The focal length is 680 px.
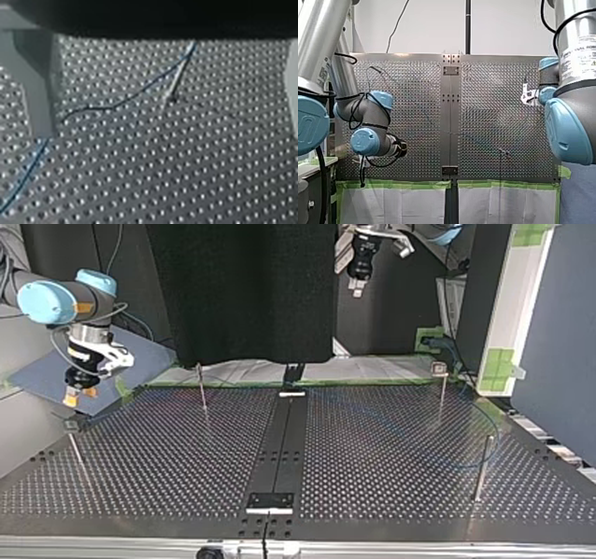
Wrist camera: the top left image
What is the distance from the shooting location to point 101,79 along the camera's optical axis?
2.636 feet

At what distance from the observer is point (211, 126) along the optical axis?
0.806m

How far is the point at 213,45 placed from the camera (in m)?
0.936

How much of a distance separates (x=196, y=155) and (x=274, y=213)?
104mm

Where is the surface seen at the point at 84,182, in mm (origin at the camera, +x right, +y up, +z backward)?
(-65, -70, -674)

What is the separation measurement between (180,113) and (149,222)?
0.181m

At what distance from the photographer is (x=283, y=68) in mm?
951

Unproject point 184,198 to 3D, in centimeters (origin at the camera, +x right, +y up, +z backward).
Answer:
(3.7, -8.9, -70.4)

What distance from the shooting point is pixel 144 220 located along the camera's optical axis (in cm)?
66.4

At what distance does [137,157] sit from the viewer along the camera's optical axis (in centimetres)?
72.4

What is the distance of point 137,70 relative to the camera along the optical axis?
83.8 centimetres

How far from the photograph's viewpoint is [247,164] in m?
0.776

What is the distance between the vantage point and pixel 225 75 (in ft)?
2.930

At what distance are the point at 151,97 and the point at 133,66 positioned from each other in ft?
0.187

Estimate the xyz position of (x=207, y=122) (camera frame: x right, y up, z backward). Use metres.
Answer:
(0.069, -0.012, -0.807)
